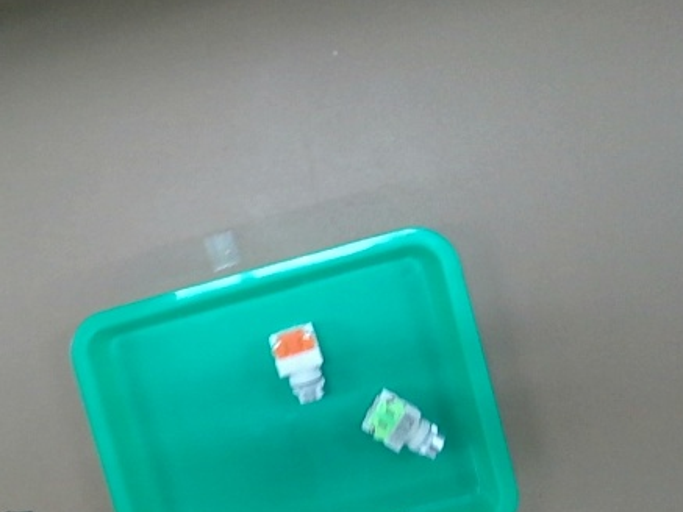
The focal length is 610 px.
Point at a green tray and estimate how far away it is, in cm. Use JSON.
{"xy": [244, 489], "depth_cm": 53.9}
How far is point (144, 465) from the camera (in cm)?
54.4
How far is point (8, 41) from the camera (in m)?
0.52
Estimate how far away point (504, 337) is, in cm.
50.2
